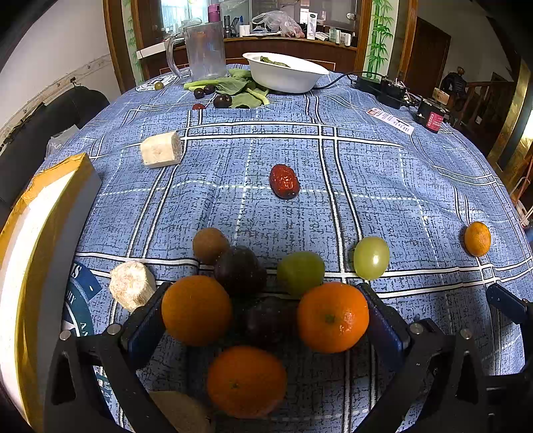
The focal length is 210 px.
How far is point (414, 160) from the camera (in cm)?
16.5
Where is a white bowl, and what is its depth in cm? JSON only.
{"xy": [302, 74], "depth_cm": 24.6}
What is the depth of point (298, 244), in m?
0.131
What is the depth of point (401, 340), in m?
0.054
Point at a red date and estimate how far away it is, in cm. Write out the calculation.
Pixel: (283, 182)
Endpoints: (271, 187), (296, 176)
Span in pixels = sqrt((296 - 271)**2 + (187 - 176)**2) = 27 px
Actual span ~ 2.0 cm
Depth = focal length * actual span / span in pixels = 210 * 2.0 / 27 = 15.6 cm
